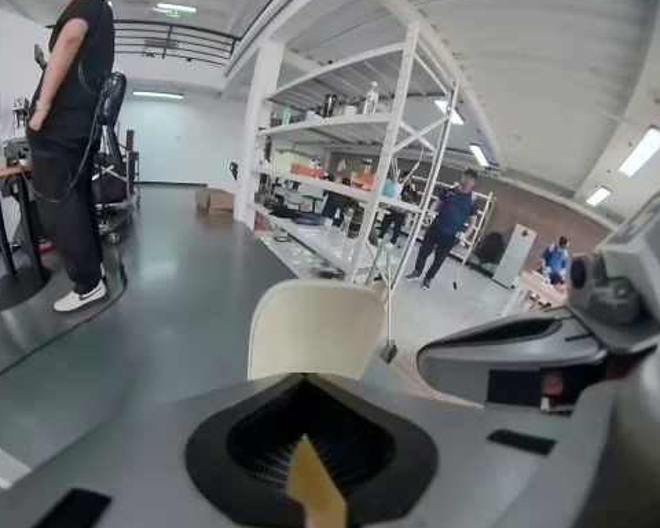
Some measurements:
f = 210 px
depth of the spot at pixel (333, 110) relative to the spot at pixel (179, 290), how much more 0.25 metres
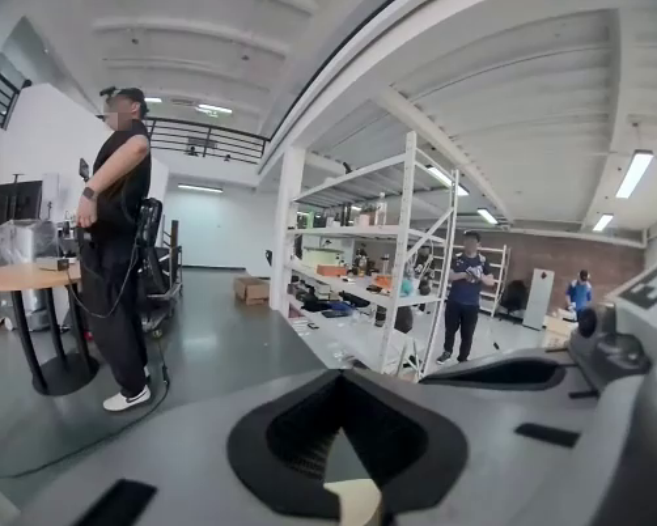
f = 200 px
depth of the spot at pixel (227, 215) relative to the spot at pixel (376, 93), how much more 3.40 metres
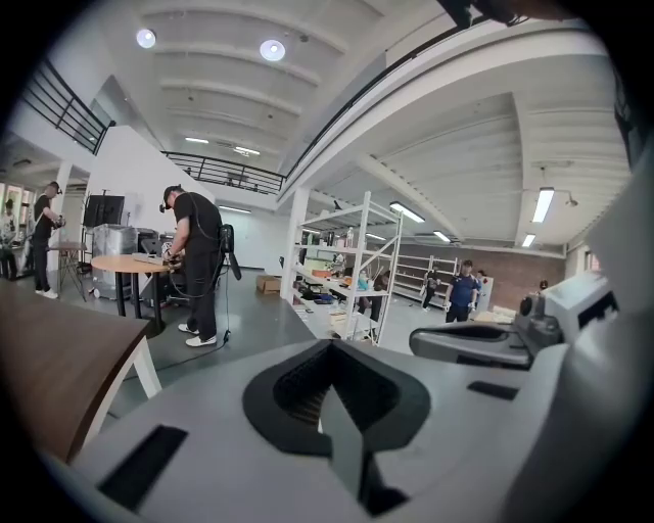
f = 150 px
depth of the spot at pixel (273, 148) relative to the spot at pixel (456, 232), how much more 0.96 metres
